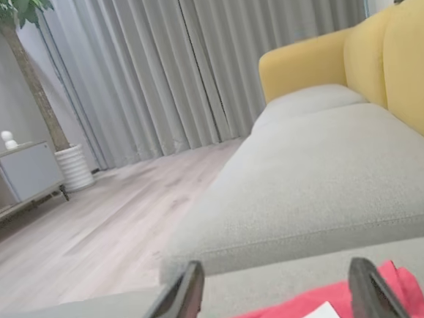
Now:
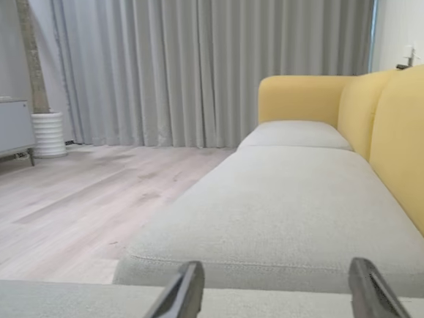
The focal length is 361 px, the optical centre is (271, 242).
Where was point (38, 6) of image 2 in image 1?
[33, 49]
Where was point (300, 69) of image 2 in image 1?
[296, 37]
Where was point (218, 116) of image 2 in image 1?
[226, 108]
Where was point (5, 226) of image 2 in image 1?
[56, 260]
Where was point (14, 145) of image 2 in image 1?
[46, 185]
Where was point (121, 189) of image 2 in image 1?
[151, 201]
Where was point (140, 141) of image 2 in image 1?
[159, 152]
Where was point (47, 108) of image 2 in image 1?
[66, 143]
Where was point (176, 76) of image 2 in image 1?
[176, 79]
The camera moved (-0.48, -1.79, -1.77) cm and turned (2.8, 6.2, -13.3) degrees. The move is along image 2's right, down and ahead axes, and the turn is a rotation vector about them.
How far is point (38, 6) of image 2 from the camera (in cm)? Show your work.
In image 1: (33, 49)
Lens distortion: too large to triangulate
Depth by eye ≈ 305.9 cm
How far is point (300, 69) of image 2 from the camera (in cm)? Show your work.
In image 1: (296, 37)
Lens distortion: small
With the camera's turn undone = (296, 37) rotated by (-2.8, -6.2, 13.3) degrees = (300, 68)
Parallax in y = 68 - 69 = -1 px, too small to triangulate
Depth by eye ≈ 328.0 cm
